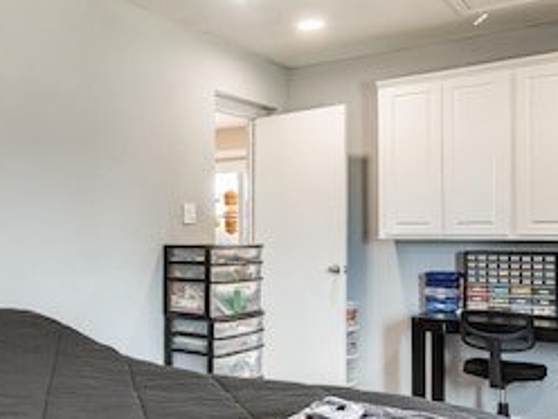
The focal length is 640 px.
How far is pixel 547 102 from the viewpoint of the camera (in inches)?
163

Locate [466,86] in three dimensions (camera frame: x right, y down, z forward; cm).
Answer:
(105, -72, 431)

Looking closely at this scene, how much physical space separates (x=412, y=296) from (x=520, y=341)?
0.91m

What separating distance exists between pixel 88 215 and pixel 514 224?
2.48 m

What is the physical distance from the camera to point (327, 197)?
14.5ft

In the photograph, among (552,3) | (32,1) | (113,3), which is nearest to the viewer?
(32,1)

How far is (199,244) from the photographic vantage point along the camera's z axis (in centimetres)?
371

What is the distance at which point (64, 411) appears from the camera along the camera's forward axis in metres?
1.59

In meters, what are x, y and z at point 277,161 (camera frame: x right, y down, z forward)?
(-0.05, -0.32, 4.57)

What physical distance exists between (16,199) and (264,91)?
245 centimetres

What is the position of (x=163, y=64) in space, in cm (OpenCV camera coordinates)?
(-67, -82, 364)

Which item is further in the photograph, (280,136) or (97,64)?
(280,136)

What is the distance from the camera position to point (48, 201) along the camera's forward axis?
2.80 meters

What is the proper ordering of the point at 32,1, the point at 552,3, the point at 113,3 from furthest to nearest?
the point at 552,3, the point at 113,3, the point at 32,1

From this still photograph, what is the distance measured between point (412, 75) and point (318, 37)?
689 mm

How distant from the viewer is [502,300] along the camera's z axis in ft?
14.3

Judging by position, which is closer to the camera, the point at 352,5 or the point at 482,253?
the point at 352,5

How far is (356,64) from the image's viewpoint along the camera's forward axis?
192 inches

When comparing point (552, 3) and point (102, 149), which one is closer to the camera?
point (102, 149)

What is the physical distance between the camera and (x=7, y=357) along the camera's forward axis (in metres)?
1.90

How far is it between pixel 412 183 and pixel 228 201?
6.33 feet

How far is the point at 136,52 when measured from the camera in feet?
11.2

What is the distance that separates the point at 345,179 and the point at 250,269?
3.28 ft
